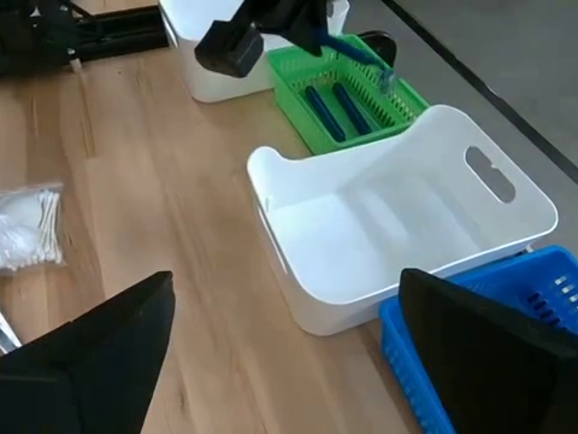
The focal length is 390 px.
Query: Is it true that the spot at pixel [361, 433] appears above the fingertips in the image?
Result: No
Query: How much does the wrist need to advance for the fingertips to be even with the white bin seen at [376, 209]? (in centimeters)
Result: 24.7 cm
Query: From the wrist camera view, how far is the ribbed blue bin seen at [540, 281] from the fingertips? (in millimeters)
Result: 274 mm
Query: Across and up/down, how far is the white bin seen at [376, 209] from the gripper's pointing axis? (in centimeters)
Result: Right 9.9 cm and down 6.6 cm
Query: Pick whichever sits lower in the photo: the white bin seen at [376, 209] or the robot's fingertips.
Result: The robot's fingertips
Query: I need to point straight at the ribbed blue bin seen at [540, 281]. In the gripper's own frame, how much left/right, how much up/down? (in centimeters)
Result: Right 20.2 cm and down 9.3 cm
